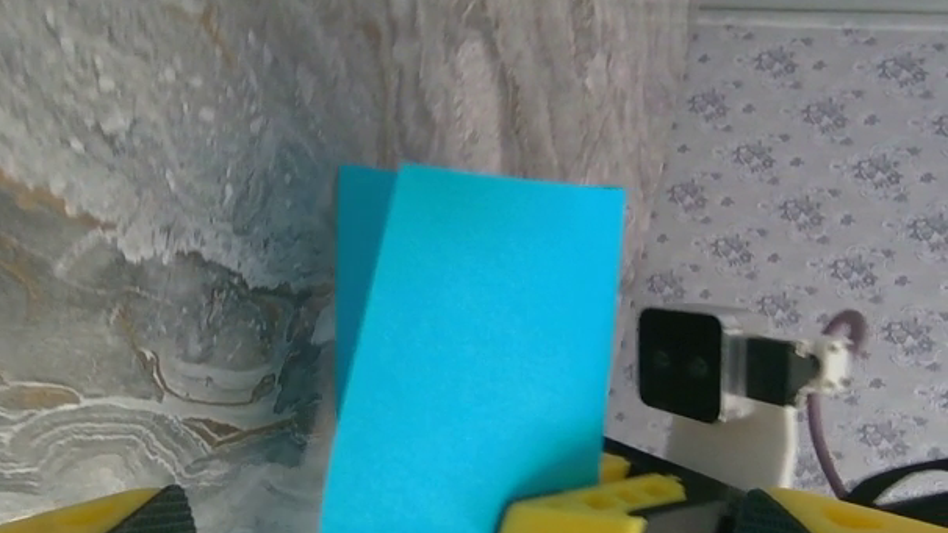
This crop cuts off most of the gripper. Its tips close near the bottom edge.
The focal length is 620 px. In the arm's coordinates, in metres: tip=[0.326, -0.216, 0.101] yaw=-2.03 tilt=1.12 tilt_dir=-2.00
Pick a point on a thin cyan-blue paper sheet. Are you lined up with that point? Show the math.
Thin cyan-blue paper sheet: at (473, 399)
Where the gripper would land if lowered vertically: (92, 385)
Gap right in the image ≈ 0.054 m
Gap up in the image ≈ -0.018 m
Image right, in the arm's axes = (cos(yaw), sin(yaw)) = (cos(-2.03), sin(-2.03)) = (-0.443, -0.896)
Image up, in the arm's axes = (-sin(yaw), cos(yaw)) = (0.896, -0.443)
Move = gap right × image right + gap up × image up = 0.054 × (-0.443, -0.896) + (-0.018) × (0.896, -0.443) = (-0.040, -0.040) m
New position = tip + move = (0.326, -0.216) + (-0.040, -0.040) = (0.286, -0.256) m
Distance to move = √((-0.040)² + (-0.040)²) = 0.057 m
Lined up (within 0.02 m)? 0.057 ≥ 0.02, so no
